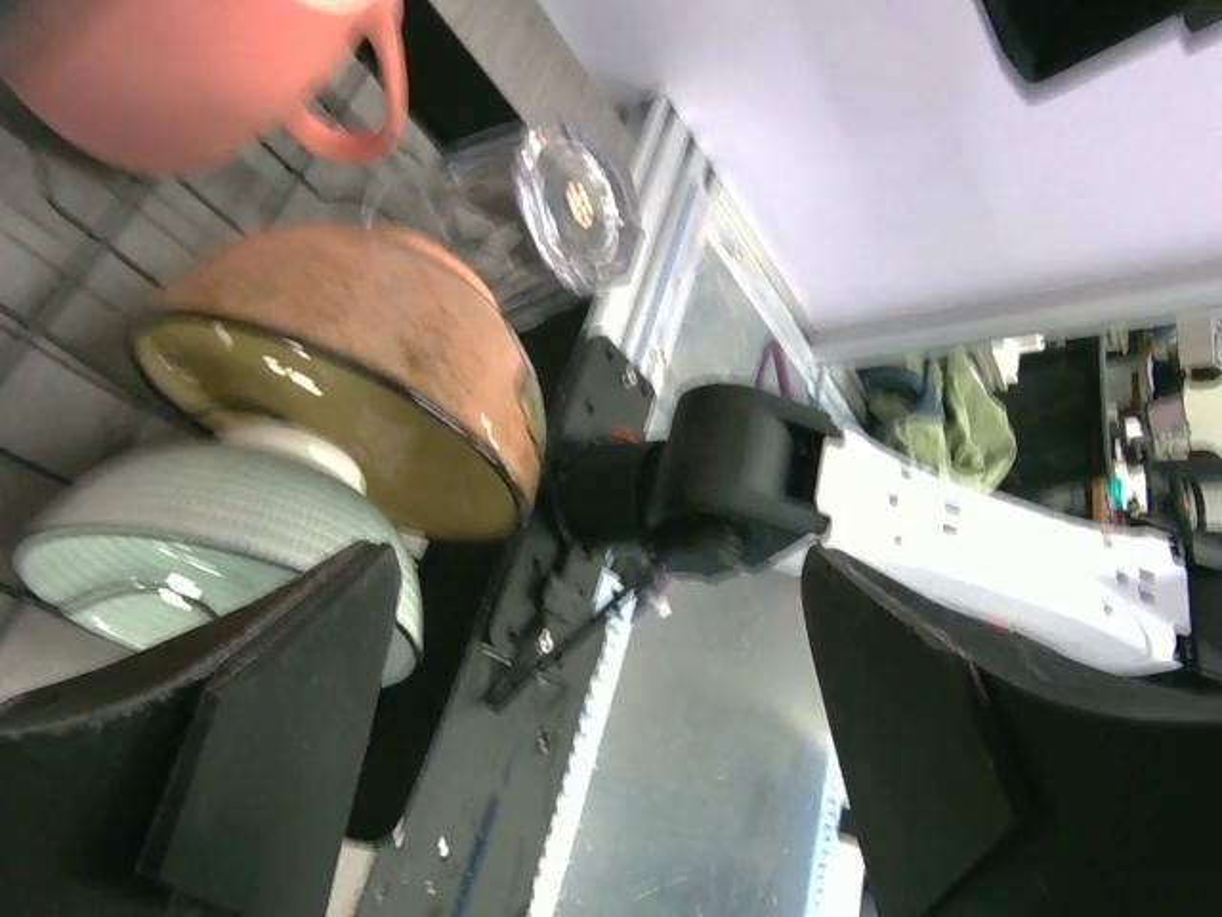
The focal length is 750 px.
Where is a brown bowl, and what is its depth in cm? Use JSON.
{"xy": [358, 335], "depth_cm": 19.0}
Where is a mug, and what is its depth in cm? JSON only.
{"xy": [159, 86], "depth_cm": 20.0}
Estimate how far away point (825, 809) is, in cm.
67.5
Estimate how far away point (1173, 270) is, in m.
0.56
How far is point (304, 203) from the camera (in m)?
0.31
